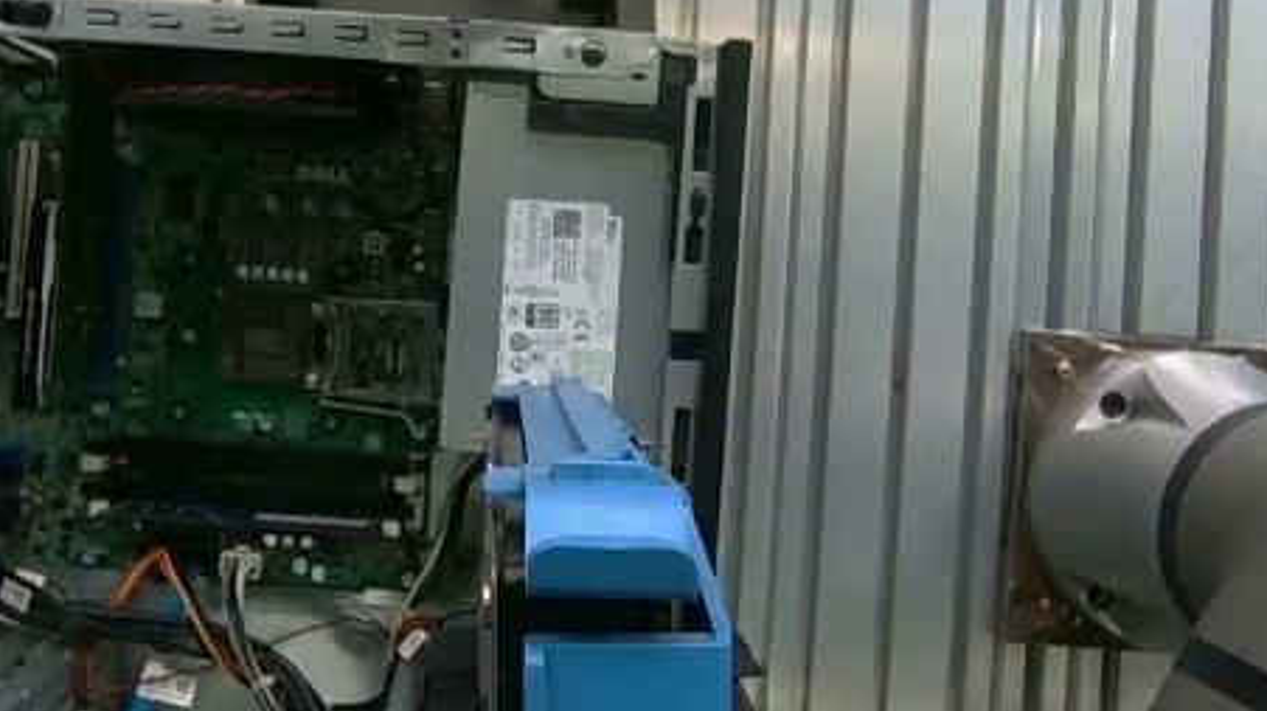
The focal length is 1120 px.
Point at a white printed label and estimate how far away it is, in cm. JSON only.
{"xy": [560, 251], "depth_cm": 41.0}
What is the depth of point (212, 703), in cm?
56.2
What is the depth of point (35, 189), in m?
0.54
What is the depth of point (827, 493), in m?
0.57
